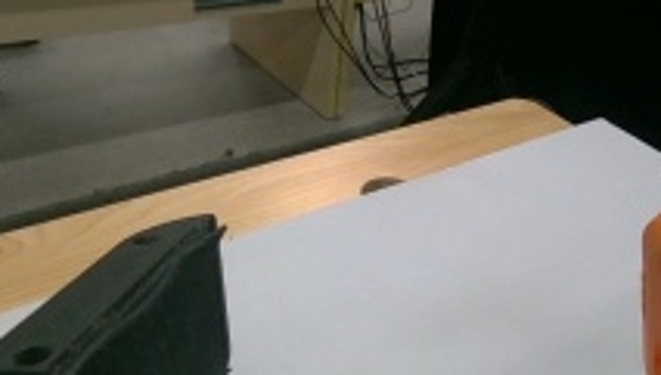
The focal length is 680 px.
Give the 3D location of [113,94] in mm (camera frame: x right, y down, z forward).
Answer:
(-572, -250, 1949)

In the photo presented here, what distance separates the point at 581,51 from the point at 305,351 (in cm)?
146.9

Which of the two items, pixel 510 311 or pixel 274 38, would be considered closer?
pixel 510 311

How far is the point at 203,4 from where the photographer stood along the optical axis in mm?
1566

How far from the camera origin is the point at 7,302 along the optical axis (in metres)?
0.431

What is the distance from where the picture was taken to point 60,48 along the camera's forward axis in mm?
2138

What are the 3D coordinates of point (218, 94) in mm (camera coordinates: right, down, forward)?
(-305, -264, 2004)

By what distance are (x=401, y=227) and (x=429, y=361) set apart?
12.4cm

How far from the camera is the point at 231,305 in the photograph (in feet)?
1.335

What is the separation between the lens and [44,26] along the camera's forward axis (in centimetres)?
142.7

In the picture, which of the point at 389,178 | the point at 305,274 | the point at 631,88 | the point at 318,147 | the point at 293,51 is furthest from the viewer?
the point at 293,51

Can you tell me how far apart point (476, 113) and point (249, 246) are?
322mm

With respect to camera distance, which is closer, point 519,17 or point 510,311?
point 510,311

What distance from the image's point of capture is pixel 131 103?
6.293 ft

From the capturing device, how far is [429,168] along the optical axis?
58.5cm

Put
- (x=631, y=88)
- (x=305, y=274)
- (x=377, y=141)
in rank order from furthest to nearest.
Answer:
1. (x=631, y=88)
2. (x=377, y=141)
3. (x=305, y=274)

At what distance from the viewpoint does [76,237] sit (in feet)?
1.591

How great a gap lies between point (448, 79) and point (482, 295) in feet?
4.150

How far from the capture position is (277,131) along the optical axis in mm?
1866

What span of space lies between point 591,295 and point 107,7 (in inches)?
50.52

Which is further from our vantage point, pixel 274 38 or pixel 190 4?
pixel 274 38

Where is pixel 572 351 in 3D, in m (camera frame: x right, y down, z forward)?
(0.146, 0.100, 0.387)

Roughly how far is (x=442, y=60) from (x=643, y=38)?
1.563 feet
